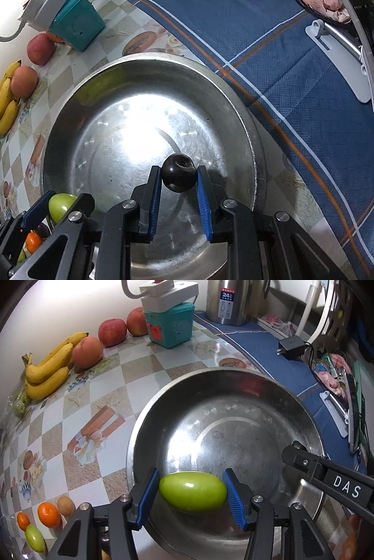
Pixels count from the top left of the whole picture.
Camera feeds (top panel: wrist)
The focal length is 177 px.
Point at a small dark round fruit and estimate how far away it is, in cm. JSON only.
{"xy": [179, 172], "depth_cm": 10.9}
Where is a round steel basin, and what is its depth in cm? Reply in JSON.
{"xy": [108, 89], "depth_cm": 18.5}
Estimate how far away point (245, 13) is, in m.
0.180
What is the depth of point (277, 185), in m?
0.120
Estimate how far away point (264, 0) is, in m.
0.178
